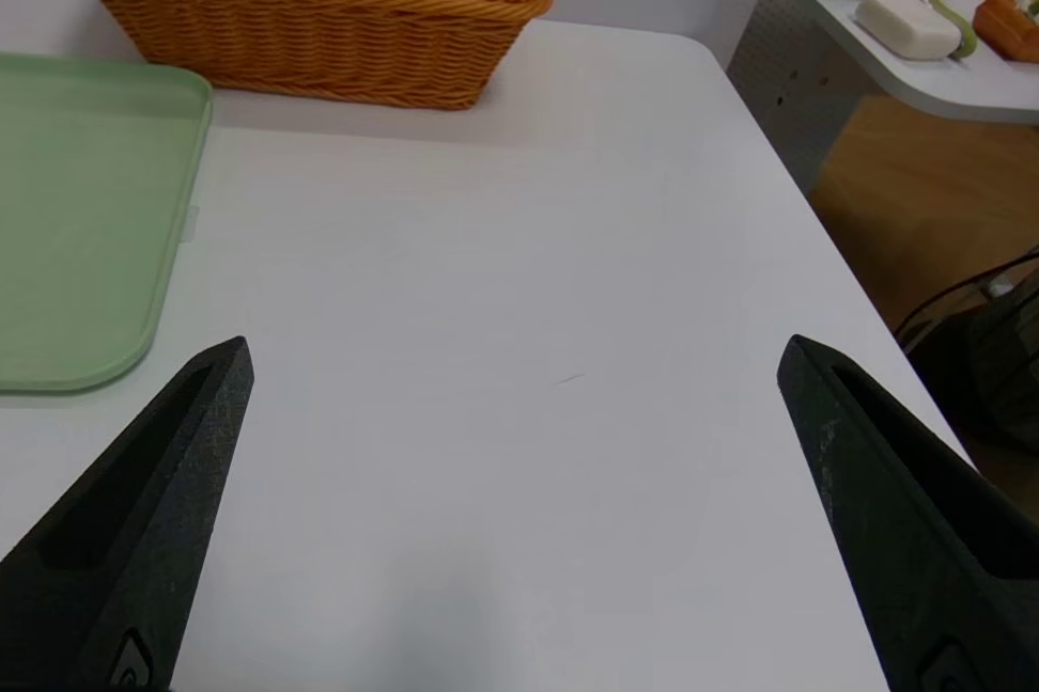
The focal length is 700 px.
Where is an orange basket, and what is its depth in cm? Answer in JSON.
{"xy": [384, 51], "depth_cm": 43.6}
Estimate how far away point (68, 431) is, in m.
0.286
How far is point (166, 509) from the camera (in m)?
0.083
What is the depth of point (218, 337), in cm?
32.7
